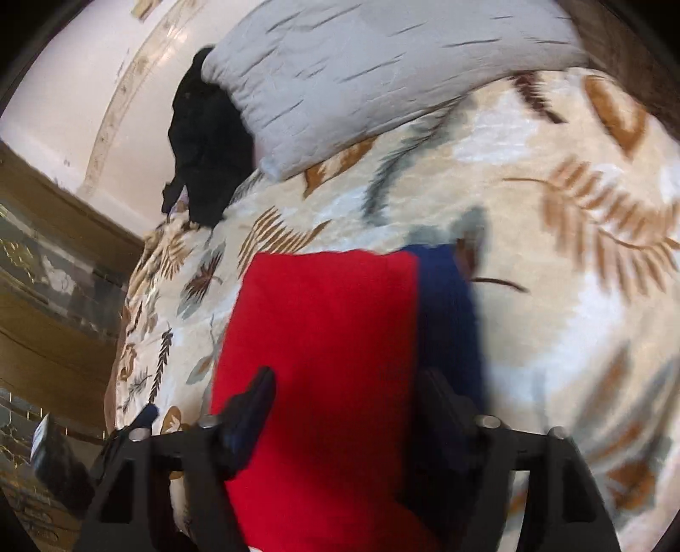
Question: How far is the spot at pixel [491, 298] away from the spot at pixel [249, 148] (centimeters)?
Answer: roughly 53.0cm

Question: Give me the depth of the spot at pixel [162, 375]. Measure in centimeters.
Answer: roughly 37.5cm

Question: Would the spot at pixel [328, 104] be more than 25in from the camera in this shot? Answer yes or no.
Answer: no

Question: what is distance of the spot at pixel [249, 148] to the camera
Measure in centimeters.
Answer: roughly 45.9cm

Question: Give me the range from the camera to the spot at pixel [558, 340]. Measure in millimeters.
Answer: roughly 122mm

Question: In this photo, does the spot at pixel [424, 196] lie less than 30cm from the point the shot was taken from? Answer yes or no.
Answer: yes

